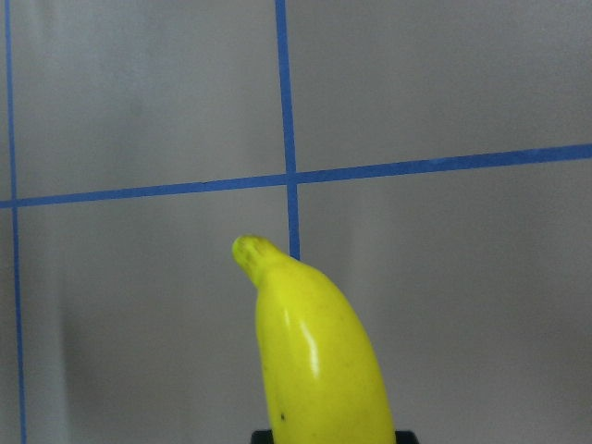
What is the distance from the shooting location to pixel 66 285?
0.515m

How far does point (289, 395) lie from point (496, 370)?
0.246 meters

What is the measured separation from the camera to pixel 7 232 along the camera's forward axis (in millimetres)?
561

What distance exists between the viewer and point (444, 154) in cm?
33.0

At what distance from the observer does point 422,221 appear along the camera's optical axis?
1.110 feet

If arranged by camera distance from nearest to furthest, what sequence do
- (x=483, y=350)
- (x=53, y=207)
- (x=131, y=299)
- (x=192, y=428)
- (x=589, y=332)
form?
(x=589, y=332)
(x=483, y=350)
(x=192, y=428)
(x=131, y=299)
(x=53, y=207)

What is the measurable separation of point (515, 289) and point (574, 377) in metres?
0.071

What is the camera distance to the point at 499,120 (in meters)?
0.314

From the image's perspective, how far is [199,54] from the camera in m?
0.426

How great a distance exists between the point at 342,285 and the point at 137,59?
1.071ft

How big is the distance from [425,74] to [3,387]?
2.120ft

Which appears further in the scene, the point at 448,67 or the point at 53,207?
the point at 53,207

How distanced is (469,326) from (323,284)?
0.708 feet

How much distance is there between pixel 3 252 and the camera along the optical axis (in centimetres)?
56.6

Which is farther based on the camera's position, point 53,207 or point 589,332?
point 53,207

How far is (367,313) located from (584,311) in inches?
6.06

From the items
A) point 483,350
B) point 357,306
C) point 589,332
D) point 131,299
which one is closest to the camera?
point 589,332

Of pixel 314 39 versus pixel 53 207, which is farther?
pixel 53 207

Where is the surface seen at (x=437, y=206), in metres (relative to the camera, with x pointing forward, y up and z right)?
(0.333, 0.011, 0.110)

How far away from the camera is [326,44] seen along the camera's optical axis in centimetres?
37.0

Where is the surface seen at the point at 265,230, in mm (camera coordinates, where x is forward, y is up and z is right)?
(398, -10, -28)

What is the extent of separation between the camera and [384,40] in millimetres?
348

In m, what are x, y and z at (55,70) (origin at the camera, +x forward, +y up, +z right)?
(0.516, 0.182, -0.292)
